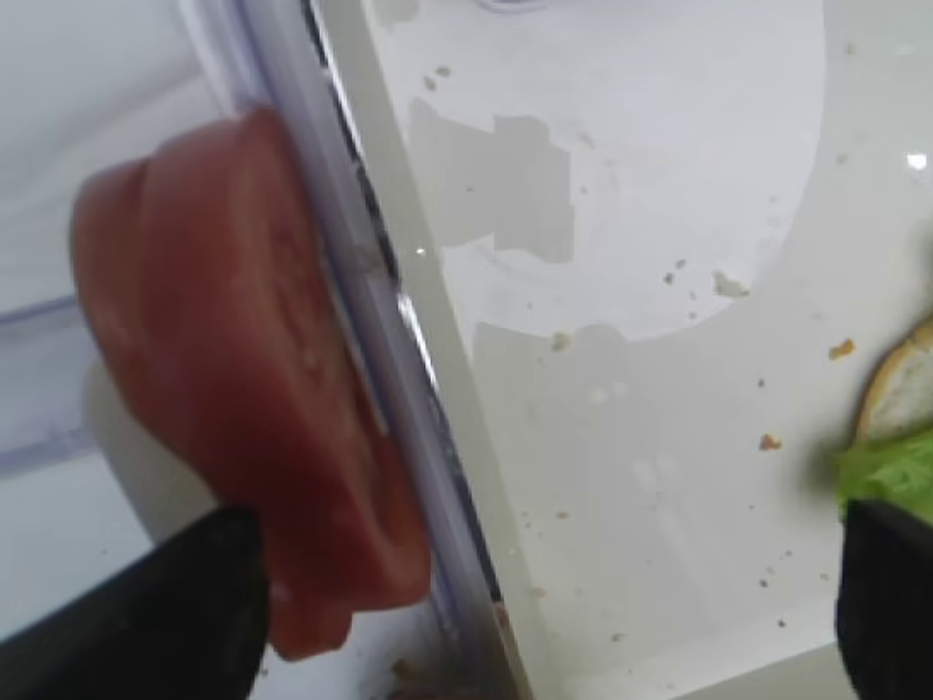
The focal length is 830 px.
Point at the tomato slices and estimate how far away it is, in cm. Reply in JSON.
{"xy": [240, 378], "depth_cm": 11.1}
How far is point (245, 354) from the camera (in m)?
0.110
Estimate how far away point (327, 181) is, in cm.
17.8
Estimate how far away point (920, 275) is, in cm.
21.7
